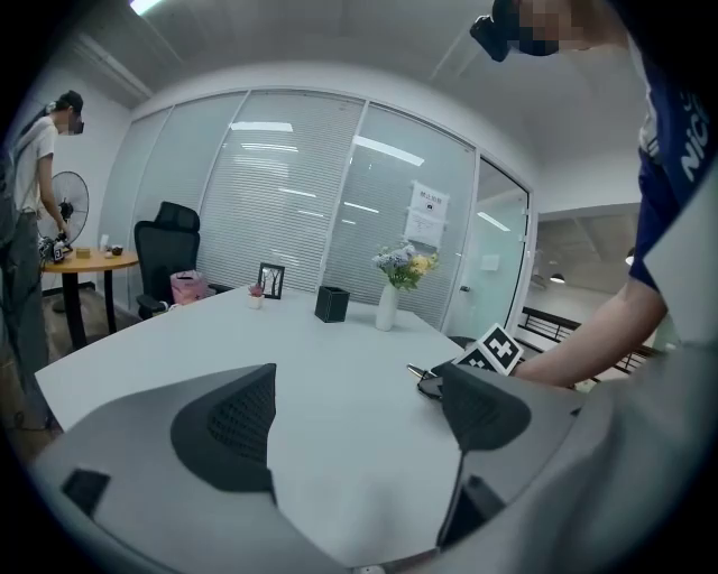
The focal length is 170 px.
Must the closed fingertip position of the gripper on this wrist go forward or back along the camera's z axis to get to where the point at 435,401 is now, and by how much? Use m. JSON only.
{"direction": "forward", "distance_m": 0.174}

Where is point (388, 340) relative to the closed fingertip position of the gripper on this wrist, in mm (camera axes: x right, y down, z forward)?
(83, 129, 448)

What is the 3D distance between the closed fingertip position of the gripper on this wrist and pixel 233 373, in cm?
8.3

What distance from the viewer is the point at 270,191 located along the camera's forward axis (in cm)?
102.3

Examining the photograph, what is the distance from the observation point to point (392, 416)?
0.776ft

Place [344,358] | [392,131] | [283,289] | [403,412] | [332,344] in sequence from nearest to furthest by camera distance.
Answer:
[403,412] → [344,358] → [332,344] → [283,289] → [392,131]

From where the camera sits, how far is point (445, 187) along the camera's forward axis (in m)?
1.20

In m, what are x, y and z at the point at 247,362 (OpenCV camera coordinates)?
(-0.223, 0.148, 0.277)

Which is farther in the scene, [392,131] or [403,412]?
[392,131]

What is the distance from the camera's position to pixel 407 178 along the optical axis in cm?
115.0

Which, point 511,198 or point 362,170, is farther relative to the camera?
point 511,198

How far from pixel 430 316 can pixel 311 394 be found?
1.27 meters

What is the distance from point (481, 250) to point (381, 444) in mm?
1779

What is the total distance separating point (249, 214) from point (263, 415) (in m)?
1.35

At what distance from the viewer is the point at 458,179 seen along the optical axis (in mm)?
1202

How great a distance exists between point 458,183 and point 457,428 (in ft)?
5.53

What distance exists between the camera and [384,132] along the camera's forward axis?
1065 millimetres

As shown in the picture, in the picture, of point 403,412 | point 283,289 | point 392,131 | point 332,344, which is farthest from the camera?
point 392,131

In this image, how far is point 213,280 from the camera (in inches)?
41.37

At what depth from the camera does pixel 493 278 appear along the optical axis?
1.51 meters

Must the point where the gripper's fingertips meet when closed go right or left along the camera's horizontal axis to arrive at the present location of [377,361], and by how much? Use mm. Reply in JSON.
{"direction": "right", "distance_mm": 31}

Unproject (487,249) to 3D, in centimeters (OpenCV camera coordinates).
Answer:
(124.3, -37.3, 144.0)

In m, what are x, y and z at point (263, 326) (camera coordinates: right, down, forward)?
(-0.282, 0.114, 0.437)

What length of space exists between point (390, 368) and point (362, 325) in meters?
0.27

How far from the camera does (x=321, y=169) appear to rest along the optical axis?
3.443 feet

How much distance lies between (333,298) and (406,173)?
1.16 m

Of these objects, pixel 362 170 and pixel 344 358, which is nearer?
pixel 344 358
